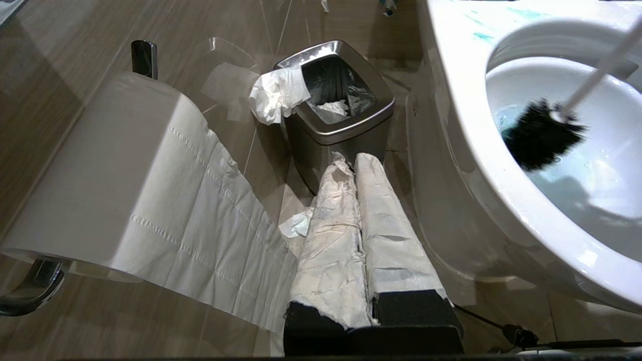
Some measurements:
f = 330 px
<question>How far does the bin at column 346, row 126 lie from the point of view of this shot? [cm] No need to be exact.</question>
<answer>It's roughly 59 cm from the lens.</answer>
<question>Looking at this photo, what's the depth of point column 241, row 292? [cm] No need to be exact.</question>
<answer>Close to 30 cm.</answer>
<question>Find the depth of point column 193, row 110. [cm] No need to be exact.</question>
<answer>Around 21 cm.</answer>
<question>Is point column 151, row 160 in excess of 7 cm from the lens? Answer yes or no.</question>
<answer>yes</answer>
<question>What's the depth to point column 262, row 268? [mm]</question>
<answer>That's 349 mm.</answer>
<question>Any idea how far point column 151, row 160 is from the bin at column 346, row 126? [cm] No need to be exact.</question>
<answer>About 45 cm.</answer>
